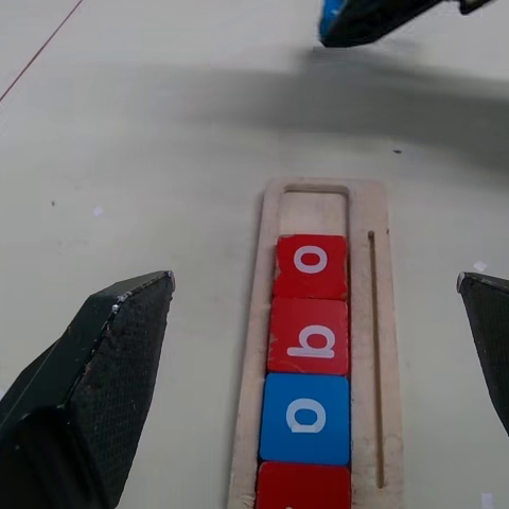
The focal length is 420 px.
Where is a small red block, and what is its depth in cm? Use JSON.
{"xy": [286, 485], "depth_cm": 13.7}
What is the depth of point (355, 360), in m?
0.16
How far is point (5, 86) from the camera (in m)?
0.27
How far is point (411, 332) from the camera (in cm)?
17.2
